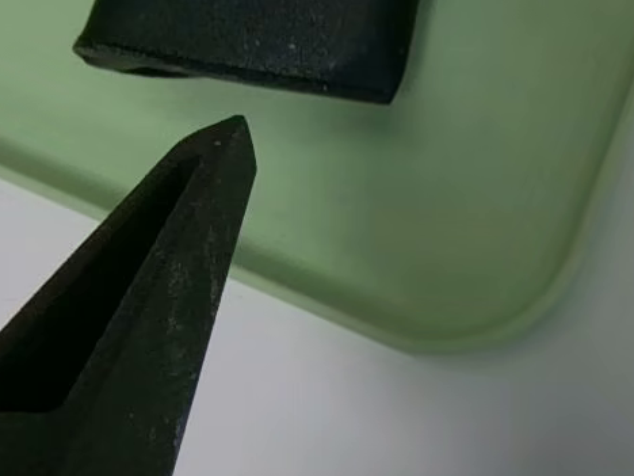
The depth of the spot at pixel <461, 82> is 206 millimeters.
The distance from the camera to the spot at pixel <369, 118> is 216 millimeters.
From the lens, the spot at pixel <8, 444> is about 77 millimeters away.
